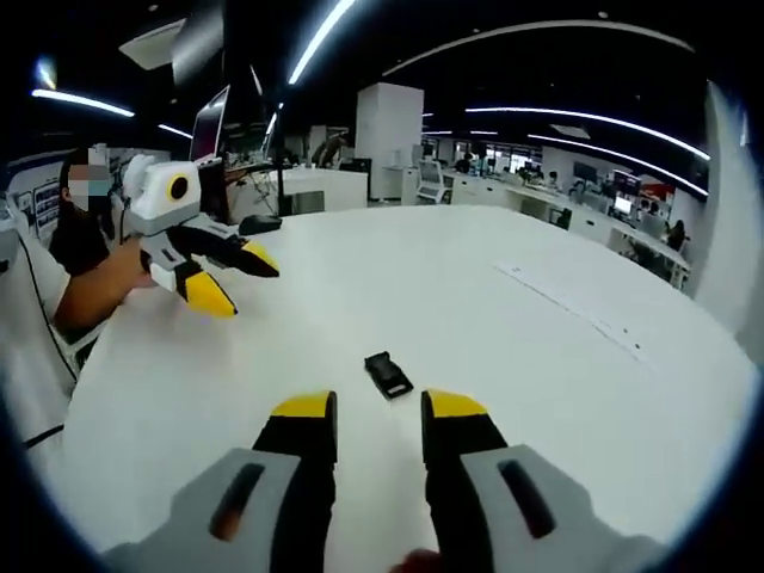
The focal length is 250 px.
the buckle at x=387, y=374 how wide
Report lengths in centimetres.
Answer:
roughly 2.1 cm
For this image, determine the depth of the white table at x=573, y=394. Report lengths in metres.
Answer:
roughly 0.148 m
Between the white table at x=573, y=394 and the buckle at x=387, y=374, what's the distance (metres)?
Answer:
roughly 0.155 m
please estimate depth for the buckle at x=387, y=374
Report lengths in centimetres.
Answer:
roughly 17.1 cm
